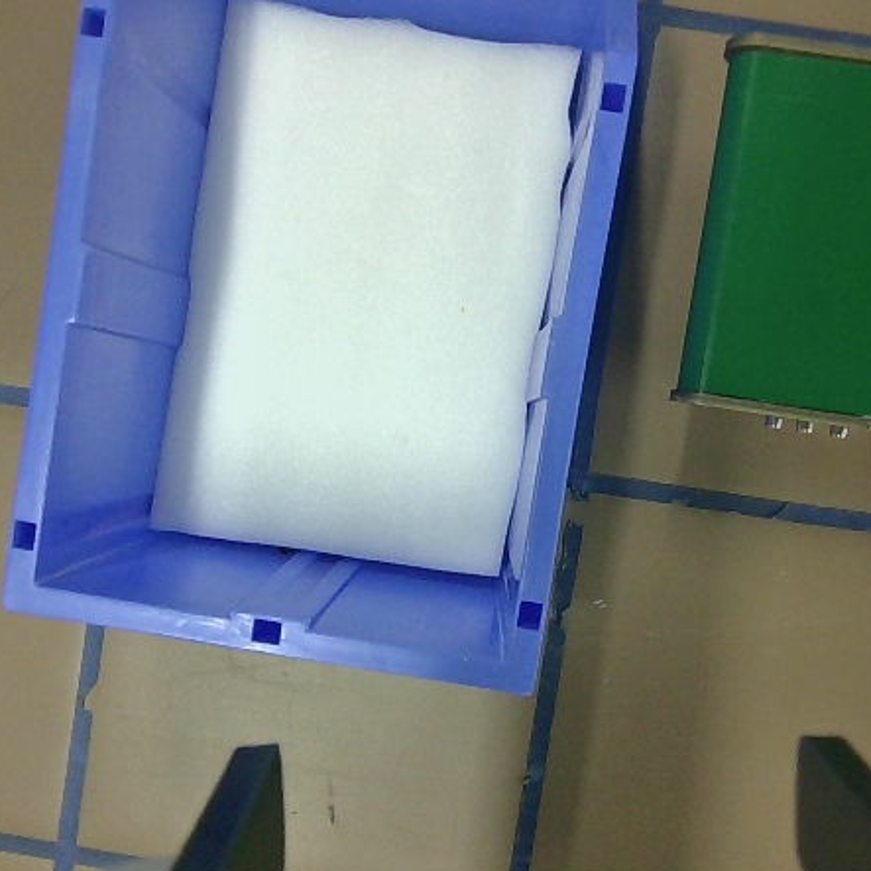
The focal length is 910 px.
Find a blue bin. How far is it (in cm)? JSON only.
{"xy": [89, 563], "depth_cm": 37.5}
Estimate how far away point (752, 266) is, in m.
0.390
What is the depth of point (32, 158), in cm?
47.1
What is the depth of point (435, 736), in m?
0.475
